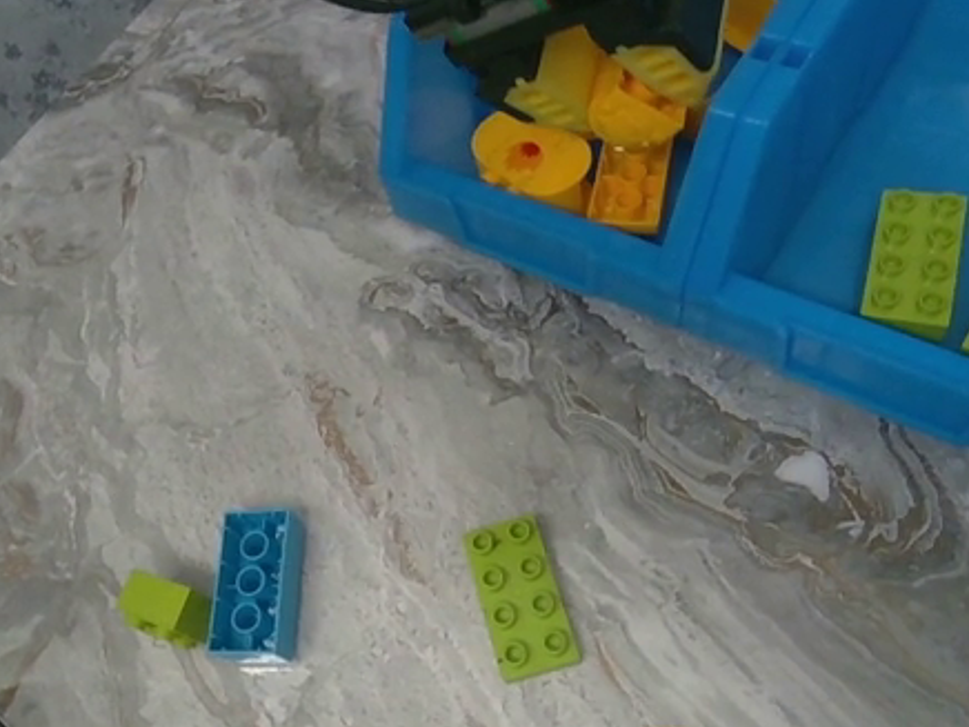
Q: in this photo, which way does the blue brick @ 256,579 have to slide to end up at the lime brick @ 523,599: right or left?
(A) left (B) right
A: B
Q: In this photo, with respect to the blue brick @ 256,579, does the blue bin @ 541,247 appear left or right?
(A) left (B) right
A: B
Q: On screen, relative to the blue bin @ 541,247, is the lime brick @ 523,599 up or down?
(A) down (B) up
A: A
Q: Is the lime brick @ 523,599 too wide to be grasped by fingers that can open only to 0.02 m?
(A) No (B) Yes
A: B
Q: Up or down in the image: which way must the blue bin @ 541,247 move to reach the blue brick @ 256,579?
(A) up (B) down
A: B
